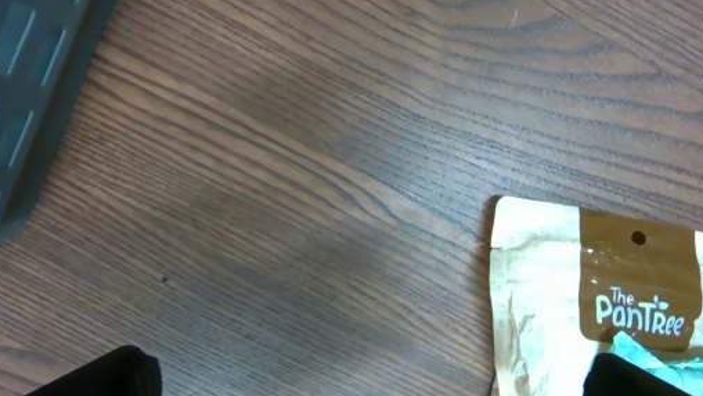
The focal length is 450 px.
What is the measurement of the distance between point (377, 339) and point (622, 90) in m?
0.188

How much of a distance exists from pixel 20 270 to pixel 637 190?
0.332m

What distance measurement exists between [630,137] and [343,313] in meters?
0.181

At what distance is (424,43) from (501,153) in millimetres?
70

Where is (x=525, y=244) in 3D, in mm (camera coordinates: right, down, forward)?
(90, 24, 229)

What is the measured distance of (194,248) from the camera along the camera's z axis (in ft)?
0.783

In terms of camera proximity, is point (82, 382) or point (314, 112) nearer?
point (82, 382)

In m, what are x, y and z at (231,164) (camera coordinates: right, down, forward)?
(-0.062, -0.018, 0.237)

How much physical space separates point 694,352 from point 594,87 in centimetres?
15.2

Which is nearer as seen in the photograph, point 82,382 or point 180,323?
point 82,382

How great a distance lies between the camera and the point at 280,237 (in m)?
0.239

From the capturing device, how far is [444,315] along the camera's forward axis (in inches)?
9.44

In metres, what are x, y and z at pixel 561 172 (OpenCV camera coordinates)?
(0.113, -0.014, 0.238)

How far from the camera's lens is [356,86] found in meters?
0.236

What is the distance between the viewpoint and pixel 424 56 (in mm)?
236

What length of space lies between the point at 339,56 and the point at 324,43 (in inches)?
0.40

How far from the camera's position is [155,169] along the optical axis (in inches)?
9.35

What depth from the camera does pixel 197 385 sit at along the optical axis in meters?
0.241

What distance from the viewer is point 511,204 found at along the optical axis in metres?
0.235

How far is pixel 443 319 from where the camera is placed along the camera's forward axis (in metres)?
0.240

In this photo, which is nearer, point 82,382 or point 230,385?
point 82,382
